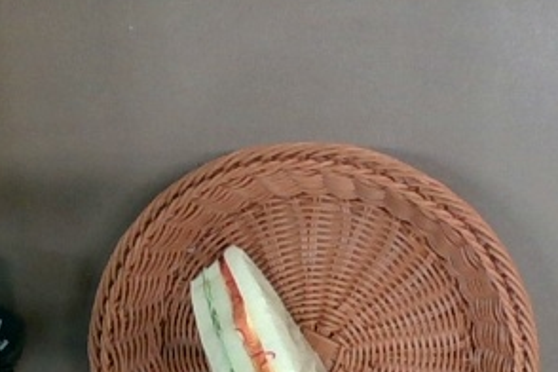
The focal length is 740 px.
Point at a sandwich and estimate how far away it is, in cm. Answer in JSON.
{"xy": [262, 363], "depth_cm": 44.1}
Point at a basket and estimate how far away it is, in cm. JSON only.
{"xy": [435, 321], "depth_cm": 50.5}
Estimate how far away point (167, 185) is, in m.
0.509
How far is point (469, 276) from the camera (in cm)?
47.9
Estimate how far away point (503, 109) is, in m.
0.479
